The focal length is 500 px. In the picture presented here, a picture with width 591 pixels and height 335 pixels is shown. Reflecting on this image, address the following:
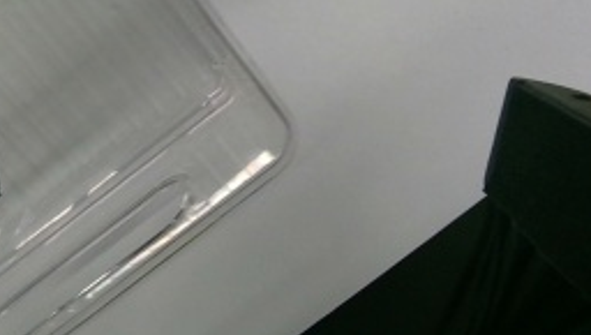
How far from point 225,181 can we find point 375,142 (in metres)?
0.07

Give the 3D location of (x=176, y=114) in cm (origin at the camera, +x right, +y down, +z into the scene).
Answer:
(-4.6, -2.1, 19.0)

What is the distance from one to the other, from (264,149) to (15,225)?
4.10 inches

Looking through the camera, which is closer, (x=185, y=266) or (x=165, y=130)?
(x=165, y=130)

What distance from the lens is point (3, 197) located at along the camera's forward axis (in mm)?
181

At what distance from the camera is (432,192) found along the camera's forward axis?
24.1 cm

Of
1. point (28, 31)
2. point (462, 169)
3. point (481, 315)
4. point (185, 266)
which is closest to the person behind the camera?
point (28, 31)

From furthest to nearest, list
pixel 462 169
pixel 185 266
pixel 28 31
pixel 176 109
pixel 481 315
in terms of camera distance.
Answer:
pixel 481 315, pixel 462 169, pixel 185 266, pixel 176 109, pixel 28 31

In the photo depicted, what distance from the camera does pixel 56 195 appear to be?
187mm

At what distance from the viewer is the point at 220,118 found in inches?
7.75

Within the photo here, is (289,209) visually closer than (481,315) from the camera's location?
Yes

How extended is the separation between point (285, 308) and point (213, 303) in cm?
3.4

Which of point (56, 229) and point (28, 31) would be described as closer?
point (28, 31)

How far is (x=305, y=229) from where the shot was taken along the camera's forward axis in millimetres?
227

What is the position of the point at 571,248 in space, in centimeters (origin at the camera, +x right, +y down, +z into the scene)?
(4.1, 1.2, 8.4)

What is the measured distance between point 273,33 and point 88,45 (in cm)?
7.0

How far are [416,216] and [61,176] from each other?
0.16 meters

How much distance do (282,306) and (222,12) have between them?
0.14 m

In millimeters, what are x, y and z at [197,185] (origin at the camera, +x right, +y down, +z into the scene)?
(-41, 8, 204)

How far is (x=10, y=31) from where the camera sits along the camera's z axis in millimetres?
161

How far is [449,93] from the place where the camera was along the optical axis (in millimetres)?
224

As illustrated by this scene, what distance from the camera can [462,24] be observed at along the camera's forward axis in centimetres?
21.5

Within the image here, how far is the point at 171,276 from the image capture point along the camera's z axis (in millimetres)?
215
